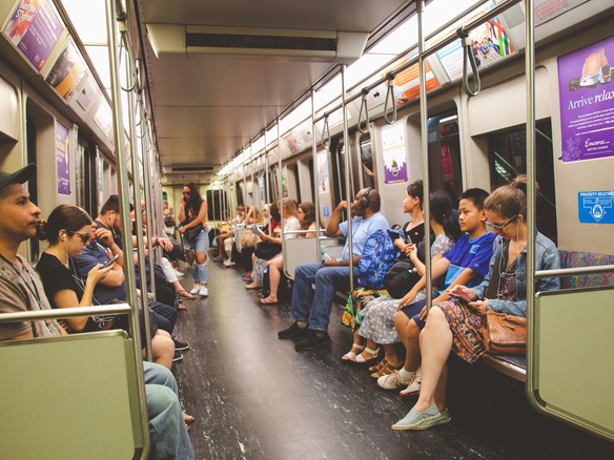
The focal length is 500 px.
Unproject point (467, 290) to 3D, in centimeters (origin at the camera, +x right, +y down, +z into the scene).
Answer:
(98, 37, 301)

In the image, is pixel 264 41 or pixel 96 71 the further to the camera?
pixel 96 71

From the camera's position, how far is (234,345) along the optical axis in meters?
5.06

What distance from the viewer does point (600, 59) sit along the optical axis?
2.87 m

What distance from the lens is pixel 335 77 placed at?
5.52 m

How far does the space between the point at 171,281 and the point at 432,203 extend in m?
3.77

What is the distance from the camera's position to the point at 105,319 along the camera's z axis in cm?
309

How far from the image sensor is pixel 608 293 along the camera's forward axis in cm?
222

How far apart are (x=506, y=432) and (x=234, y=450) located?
157 cm

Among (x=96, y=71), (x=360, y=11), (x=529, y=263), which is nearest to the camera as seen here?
(x=529, y=263)

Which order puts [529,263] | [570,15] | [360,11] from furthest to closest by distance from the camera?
[360,11] > [570,15] > [529,263]

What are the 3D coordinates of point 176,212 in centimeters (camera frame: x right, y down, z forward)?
(-581, -77, 2240)

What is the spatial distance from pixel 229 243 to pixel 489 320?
35.4 feet

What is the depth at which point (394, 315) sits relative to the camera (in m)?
3.69

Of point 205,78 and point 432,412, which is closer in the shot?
point 432,412

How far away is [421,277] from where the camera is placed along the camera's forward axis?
3.78 meters

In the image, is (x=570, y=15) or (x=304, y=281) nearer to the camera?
(x=570, y=15)

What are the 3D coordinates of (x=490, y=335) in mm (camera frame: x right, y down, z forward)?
(1053, 606, 2833)

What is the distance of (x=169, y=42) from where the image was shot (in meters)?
3.71

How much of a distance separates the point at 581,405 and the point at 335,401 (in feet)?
5.45

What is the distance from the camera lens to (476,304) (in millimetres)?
2940

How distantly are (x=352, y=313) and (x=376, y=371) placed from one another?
0.64 meters

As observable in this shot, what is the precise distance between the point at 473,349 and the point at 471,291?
347 mm
